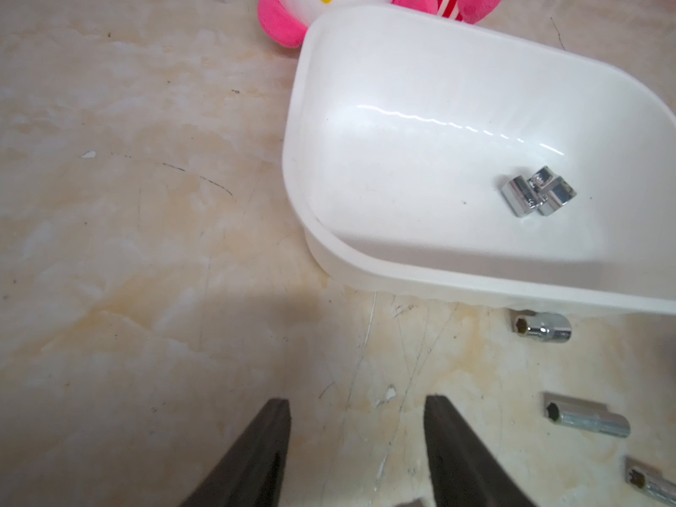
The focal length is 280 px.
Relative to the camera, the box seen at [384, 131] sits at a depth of 21.7 cm.
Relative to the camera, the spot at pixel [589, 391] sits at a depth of 17.0 cm.
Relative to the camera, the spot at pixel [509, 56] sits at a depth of 18.7 cm.
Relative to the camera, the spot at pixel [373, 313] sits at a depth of 17.1 cm.
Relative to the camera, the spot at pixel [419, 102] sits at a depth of 21.6 cm.
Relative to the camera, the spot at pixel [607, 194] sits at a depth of 20.8 cm.
